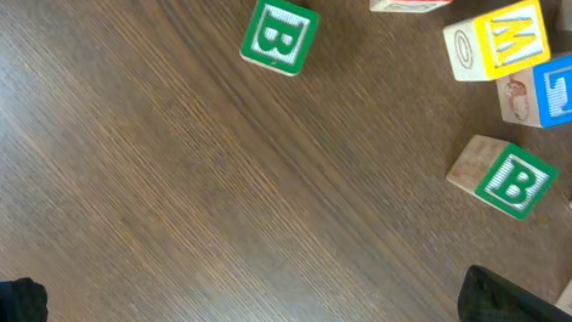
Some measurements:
Which direction, left or right, aligns the end effector with the block near [284, 23]? -> right
Compute the distance along the gripper's forward axis from the finger tips to the block near [284, 23]. In meters, please. Just the number. -> 0.123
Which way, up or down in the wrist camera picture, should the jaws move so they point straight at the block near [284, 23]? -> up
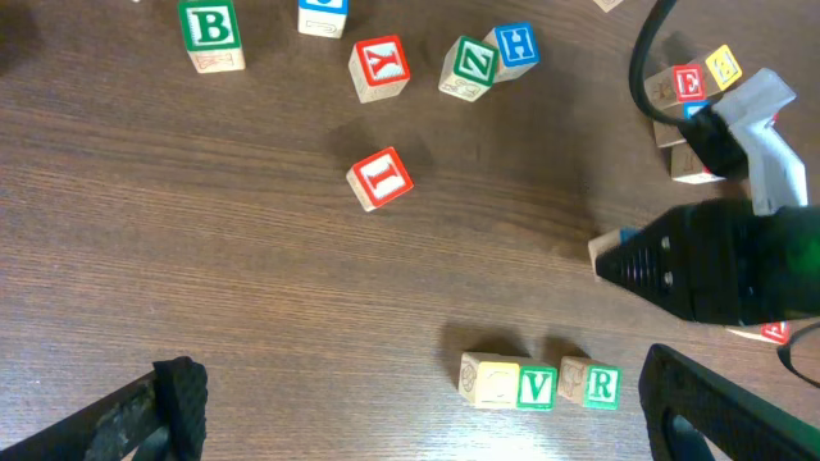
Which direction, left or right, aligns the end effector with the yellow block near [721, 63]? -> right
Compute the distance along the gripper's forward axis from the finger tips to the yellow block near [721, 63]. In meters, please. Just the number. -> 0.309
Which way, up or down in the wrist camera picture, should the jaws move so they point straight at the yellow block near [721, 63]? -> up
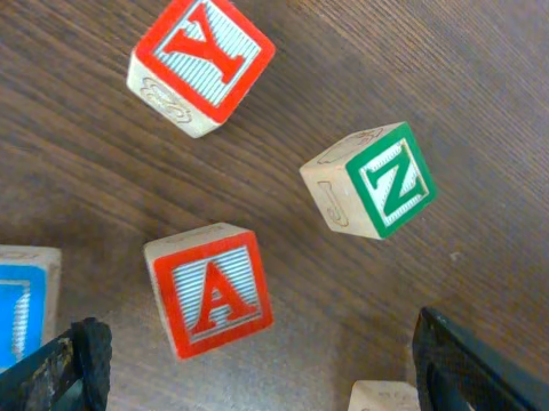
Which direction, left or right, aligns the end effector with the block near [201, 55]? -> left
Compute the distance along the gripper's forward axis from the finger tips to the block near [201, 55]. In meters, please. Just the number. -> 0.039
Which way, up or down in the wrist camera picture, should the jaws move so they point straight at the block near [201, 55]? -> up
